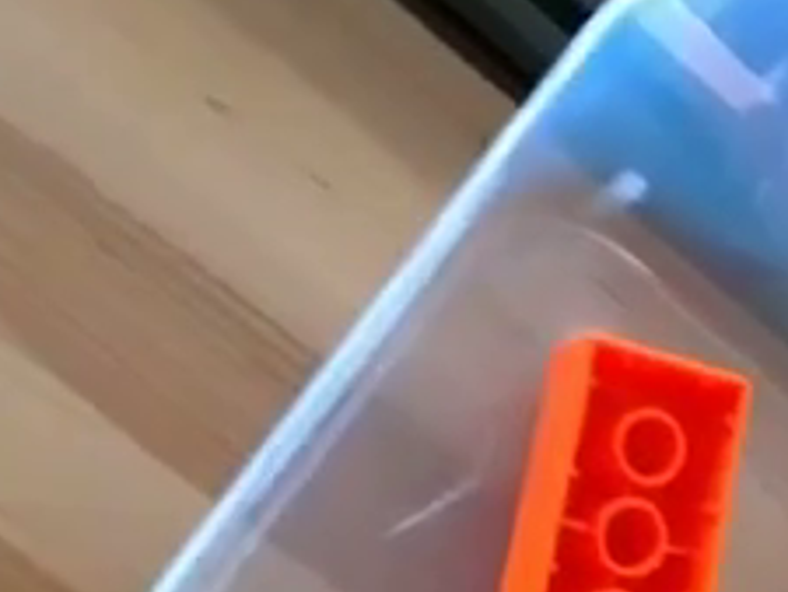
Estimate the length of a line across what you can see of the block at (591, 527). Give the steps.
True span ≈ 3.5 cm
Edge pixels: (521, 513), (720, 554)
Apparent span = √((720 - 521)² + (554 - 513)²) = 203 px
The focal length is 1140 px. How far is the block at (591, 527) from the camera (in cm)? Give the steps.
Distance from the camera = focal length × true span / apparent span = 1140 × 3.5 / 203 = 19.7 cm
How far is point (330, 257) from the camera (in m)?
0.21
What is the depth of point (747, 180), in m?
0.20
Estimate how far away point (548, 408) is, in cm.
20.6
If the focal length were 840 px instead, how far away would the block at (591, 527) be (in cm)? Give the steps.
Distance from the camera = focal length × true span / apparent span = 840 × 3.5 / 203 = 14.5 cm
